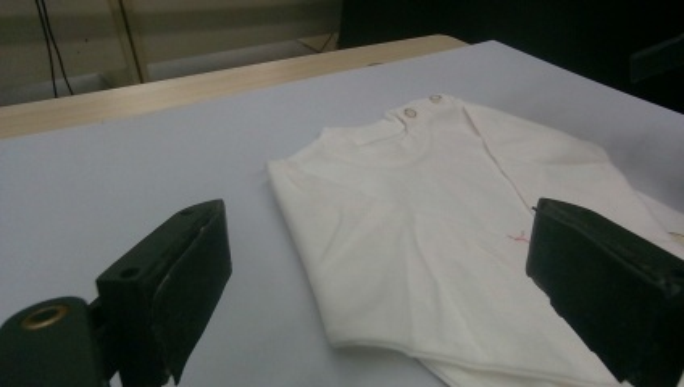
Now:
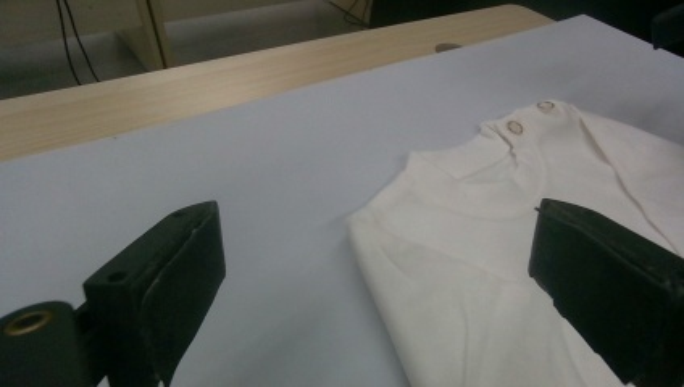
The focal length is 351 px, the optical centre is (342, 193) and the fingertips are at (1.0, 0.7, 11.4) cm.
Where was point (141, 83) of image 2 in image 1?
[123, 93]
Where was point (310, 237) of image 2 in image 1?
[241, 180]
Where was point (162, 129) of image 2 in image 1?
[139, 117]
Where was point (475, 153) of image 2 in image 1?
[376, 130]
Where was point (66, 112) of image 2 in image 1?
[62, 111]
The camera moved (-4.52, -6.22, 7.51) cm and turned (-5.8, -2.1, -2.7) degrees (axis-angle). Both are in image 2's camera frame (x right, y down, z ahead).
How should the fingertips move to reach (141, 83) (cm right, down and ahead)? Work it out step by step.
Match in image 1: (123, 93)
Lens distortion: small
With the camera's turn undone = (123, 93) rotated by (5.8, 2.1, 2.7) degrees = (139, 46)
Disparity in y = 46 − 83 = -37 px
Pixels from centre = 46 − 193 = -147 px
Depth = (focal length × move down − pixels from centre × move ahead) ÷ disparity = (351 × (-6.22) − (-147) × 7.51) ÷ (-37) = (-2183.22 − (-1103.97)) ÷ (-37) = -1079.25 ÷ (-37) = 29.2 cm
Right of the camera ≈ -16.9 cm
Down from the camera ≈ -9.3 cm
Offset = (right, down, depth) − fingertips = (-16.9, -9.3, 29.2) − (1.0, 0.7, 11.4) = (-17.9, -10.0, 17.8) cm
If I closed now, would that point be between the fingertips? no
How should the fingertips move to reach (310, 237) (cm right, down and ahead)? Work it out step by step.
Match in image 1: (241, 180)
Lens distortion: small
With the camera's turn undone = (241, 180) rotated by (5.8, 2.1, 2.7) degrees = (255, 140)
Disparity in y = 140 − 237 = -97 px
Pixels from centre = 140 − 193 = -53 px
Depth = (focal length × move down − pixels from centre × move ahead) ÷ disparity = (351 × (-6.22) − (-53) × 7.51) ÷ (-97) = (-2183.22 − (-398.03)) ÷ (-97) = -1785.19 ÷ (-97) = 18.4 cm
Right of the camera = (x − centre x) × depth ÷ focal length = (310 − 342) × 18.4 ÷ 351 = -1.7 cm
Down from the camera = (y − centre y) × depth ÷ focal length = (237 − 193) × 18.4 ÷ 351 = 2.3 cm
Offset = (right, down, depth) − fingertips = (-1.7, 2.3, 18.4) − (1.0, 0.7, 11.4) = (-2.7, 1.6, 7.0) cm
If I closed now, would that point be between the fingertips? no
